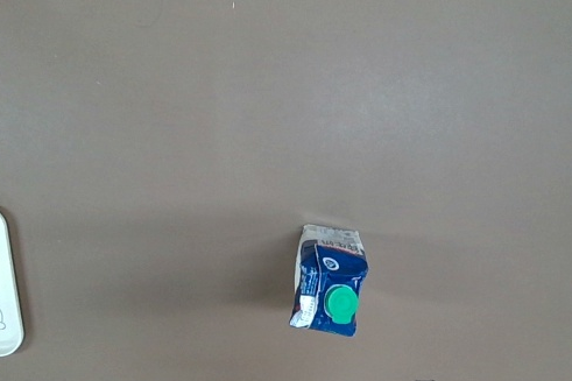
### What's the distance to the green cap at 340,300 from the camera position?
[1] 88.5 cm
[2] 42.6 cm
[2]

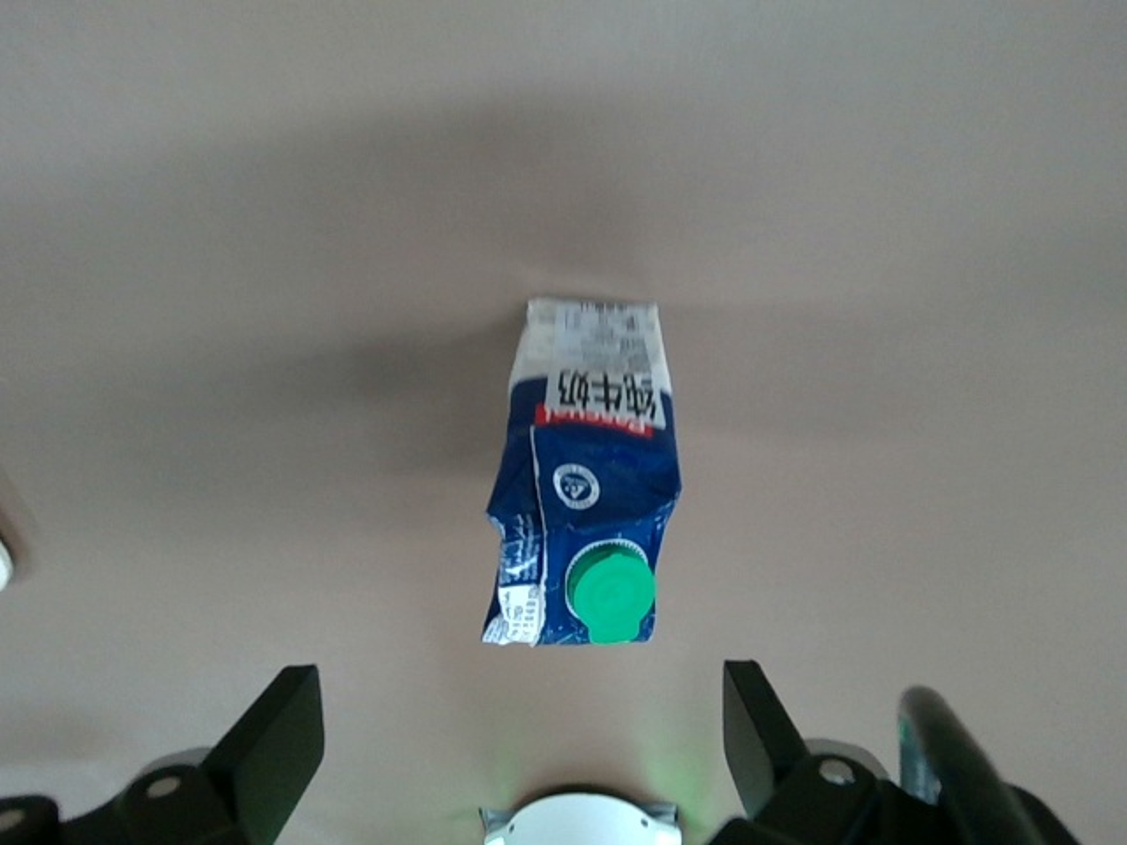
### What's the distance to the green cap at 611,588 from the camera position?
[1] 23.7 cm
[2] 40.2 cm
[1]

